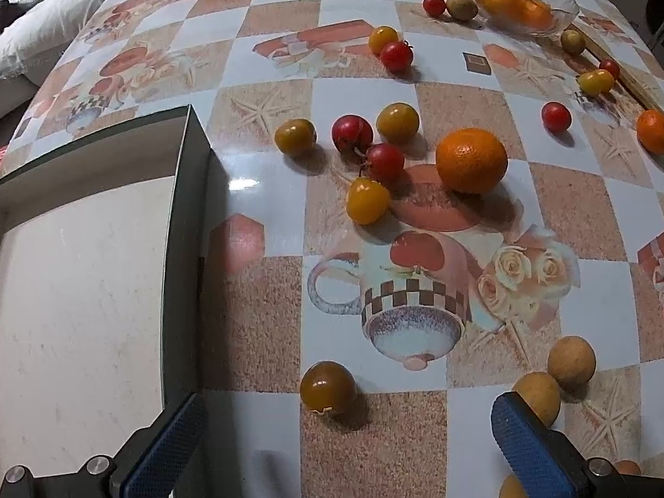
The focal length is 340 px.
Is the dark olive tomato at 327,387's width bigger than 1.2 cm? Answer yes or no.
yes

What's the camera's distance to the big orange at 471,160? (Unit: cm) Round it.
14 cm

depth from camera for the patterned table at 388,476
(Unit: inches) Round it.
5 in

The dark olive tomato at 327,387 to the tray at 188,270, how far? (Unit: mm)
83 mm

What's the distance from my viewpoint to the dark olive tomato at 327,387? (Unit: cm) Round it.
13 cm

